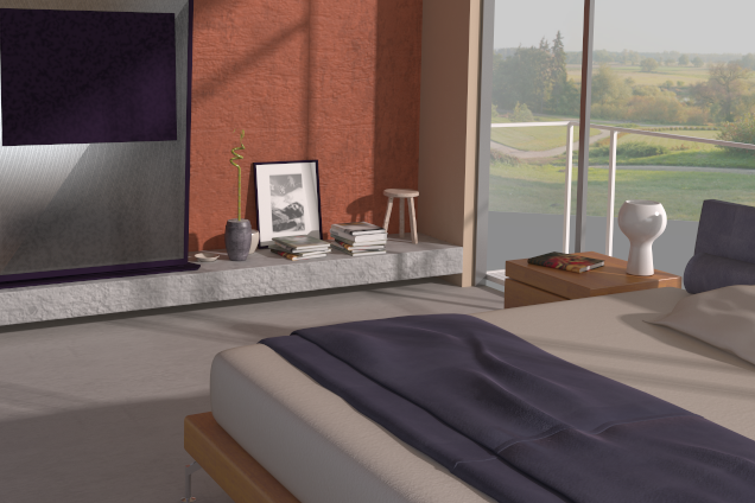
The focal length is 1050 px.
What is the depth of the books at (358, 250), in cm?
680.1
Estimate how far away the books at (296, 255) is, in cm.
662.0
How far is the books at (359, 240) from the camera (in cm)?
679.6
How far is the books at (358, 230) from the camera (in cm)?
679.6
